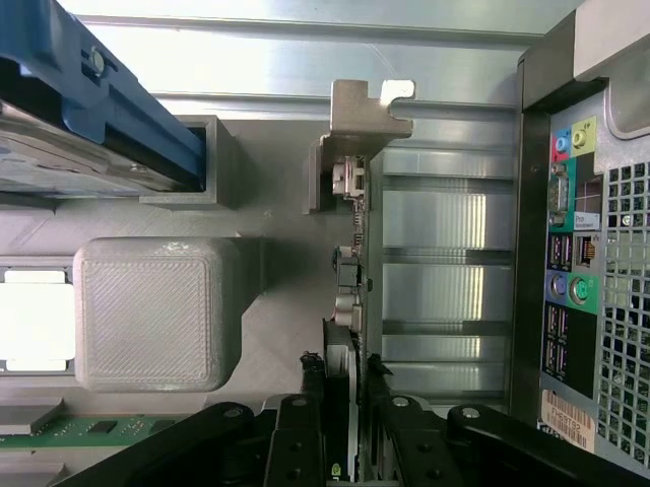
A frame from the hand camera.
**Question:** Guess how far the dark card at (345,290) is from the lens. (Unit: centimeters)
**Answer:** approx. 15cm

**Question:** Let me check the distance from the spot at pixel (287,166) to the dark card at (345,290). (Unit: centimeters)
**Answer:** approx. 9cm

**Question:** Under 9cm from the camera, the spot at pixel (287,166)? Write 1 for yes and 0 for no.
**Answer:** 0

